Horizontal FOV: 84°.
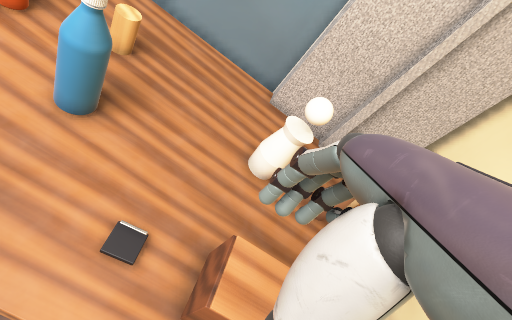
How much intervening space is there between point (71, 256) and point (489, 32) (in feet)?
2.888

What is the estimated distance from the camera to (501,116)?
0.685 meters

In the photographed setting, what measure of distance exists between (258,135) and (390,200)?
667 mm

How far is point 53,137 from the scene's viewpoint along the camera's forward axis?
1.488ft

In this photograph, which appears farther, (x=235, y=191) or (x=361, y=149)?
(x=235, y=191)

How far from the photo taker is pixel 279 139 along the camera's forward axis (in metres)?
0.586

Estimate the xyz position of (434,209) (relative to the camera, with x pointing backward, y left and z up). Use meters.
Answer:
(-0.067, -0.042, -0.012)

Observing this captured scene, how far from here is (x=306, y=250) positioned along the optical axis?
0.091 meters

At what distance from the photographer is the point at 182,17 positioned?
0.863m

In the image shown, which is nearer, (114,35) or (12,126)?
(12,126)

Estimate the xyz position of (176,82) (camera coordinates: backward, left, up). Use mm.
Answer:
(-684, 192, 187)

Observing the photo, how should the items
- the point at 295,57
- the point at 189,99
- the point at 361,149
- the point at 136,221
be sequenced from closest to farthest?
the point at 361,149 < the point at 136,221 < the point at 189,99 < the point at 295,57

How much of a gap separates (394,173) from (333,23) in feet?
2.391

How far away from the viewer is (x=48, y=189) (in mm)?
409

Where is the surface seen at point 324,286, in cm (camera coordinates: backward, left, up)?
(-8.1, -1.9, -3.6)

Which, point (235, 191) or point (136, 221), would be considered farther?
point (235, 191)

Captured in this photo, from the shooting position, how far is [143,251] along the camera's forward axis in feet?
1.421

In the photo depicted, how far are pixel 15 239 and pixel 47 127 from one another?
185 millimetres

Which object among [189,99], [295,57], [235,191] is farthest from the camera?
[295,57]

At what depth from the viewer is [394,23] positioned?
644mm

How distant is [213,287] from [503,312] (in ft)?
1.195

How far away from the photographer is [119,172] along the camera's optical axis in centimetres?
48.1

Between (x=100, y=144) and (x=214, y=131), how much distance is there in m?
0.247
